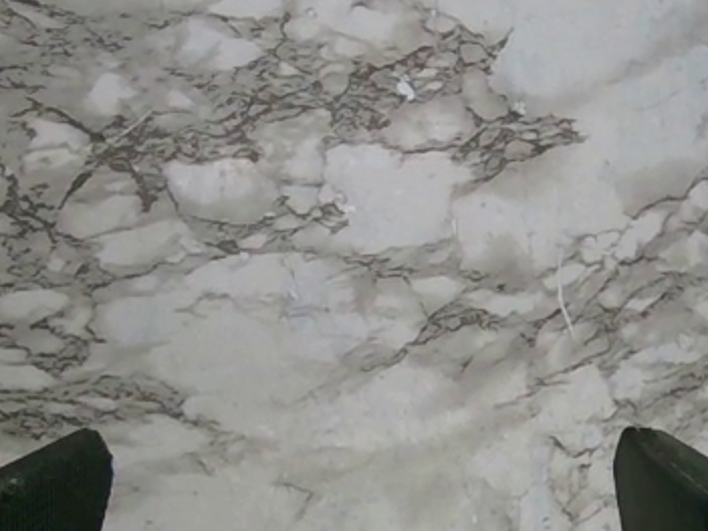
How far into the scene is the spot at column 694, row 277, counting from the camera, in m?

0.421 meters

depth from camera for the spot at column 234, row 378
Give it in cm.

31.4 centimeters

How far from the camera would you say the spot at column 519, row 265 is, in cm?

37.1 centimeters

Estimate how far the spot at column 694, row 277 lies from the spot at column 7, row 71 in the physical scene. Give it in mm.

315 millimeters

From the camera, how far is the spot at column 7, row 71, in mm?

279 millimeters

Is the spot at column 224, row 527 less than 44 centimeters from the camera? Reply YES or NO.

YES

